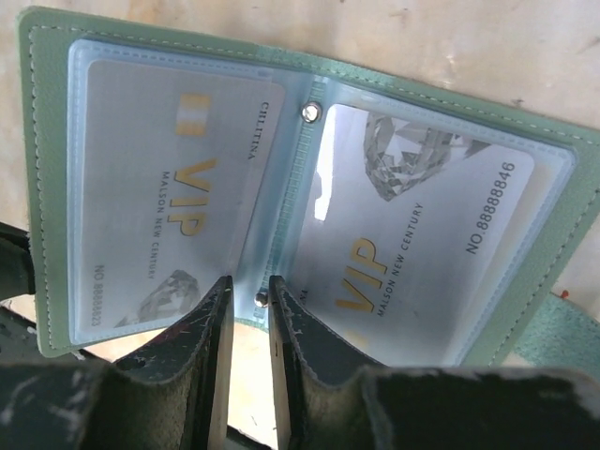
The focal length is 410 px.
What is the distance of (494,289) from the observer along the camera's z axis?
0.119m

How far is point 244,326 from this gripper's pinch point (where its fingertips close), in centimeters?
3.1

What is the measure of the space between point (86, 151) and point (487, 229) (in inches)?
4.21

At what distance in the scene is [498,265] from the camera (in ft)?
0.381

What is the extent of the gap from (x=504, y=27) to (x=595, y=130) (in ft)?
0.107

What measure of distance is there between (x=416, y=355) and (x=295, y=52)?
0.334 ft

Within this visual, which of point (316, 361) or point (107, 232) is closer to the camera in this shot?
point (316, 361)

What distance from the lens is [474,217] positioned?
0.114 meters

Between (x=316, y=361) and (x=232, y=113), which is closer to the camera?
(x=316, y=361)

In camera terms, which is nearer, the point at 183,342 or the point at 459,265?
the point at 183,342

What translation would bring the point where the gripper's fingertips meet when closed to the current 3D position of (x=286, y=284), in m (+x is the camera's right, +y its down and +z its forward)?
(0.013, 0.000, -0.002)

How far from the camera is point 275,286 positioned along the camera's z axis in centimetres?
13.0

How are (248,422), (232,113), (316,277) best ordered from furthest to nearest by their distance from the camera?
1. (248,422)
2. (316,277)
3. (232,113)

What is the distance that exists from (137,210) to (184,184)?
0.051 ft

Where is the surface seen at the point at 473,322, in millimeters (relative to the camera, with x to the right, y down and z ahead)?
(51, 29, 124)

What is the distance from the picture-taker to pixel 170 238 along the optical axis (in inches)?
4.93

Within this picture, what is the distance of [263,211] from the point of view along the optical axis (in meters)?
0.139

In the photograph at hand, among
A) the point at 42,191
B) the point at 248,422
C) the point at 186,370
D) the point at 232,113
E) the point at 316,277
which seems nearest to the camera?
the point at 186,370

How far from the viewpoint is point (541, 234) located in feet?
0.363

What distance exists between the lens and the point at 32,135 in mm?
90

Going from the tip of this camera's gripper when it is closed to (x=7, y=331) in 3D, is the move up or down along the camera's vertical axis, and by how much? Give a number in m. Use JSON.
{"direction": "down", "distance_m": 0.056}

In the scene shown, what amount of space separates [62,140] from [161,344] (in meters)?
0.055

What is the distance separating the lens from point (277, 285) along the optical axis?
0.129 metres

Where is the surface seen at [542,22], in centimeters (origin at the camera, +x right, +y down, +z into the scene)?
(5.6, -4.7, 10.0)

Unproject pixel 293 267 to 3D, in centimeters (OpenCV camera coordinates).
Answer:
(-0.2, 1.5, 14.3)

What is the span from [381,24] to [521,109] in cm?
4.3

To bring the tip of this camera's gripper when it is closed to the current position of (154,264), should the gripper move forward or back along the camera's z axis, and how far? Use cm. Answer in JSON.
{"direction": "back", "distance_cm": 2.1}
